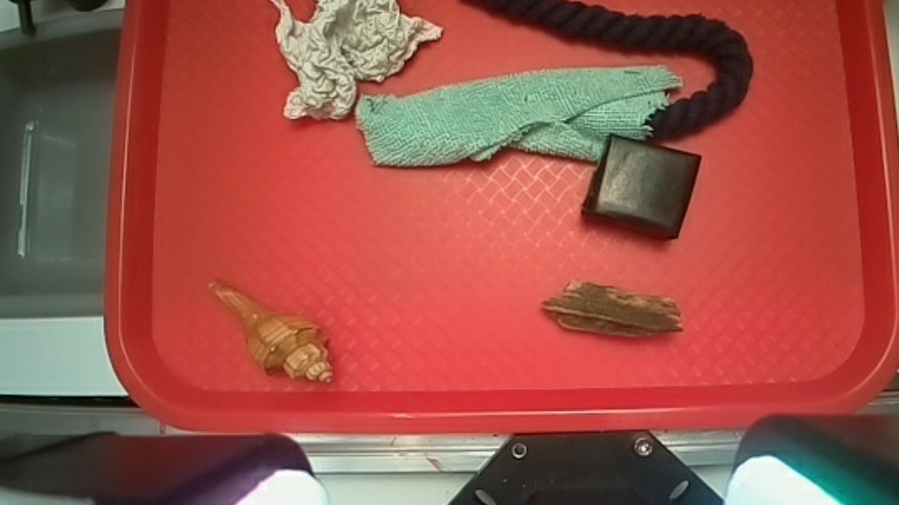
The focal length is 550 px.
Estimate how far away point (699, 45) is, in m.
0.271
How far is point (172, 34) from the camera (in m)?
0.285
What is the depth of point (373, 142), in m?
0.272
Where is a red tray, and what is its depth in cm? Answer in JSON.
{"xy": [453, 248], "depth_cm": 27.5}
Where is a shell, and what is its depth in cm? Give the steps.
Location: (276, 336)
Opposite edges: (257, 363), (278, 315)
Size in the image = sqrt((278 - 257)^2 + (363 - 315)^2) = 52 px
Real size ≈ 2.4 cm
Distance = focal length * real size / size in the image = 550 * 2.4 / 52 = 25.4 cm
